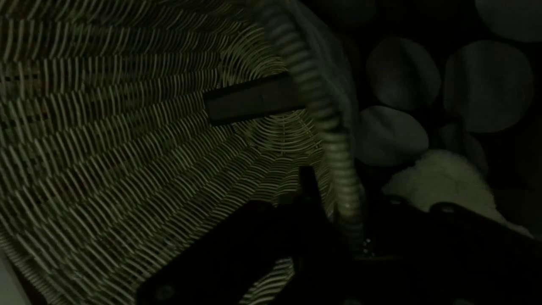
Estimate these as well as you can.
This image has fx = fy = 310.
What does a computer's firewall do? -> Filters network traffic to block unwanted connections
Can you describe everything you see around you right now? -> I'm looking down into a woven basket in very dim light, with a dark, flat, bar-shaped object inside it near the rim. Parts of my dark gripper show along the bottom of the view. To the right, outside the basket, there are pale round shapes on a dark background and something whitish that looks soft.
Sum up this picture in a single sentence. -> A dimly lit view from above my gripper shows a woven basket holding a dark flat object, next to a dark surface with pale round spots.
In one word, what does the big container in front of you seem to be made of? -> Wicker
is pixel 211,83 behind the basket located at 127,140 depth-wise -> yes
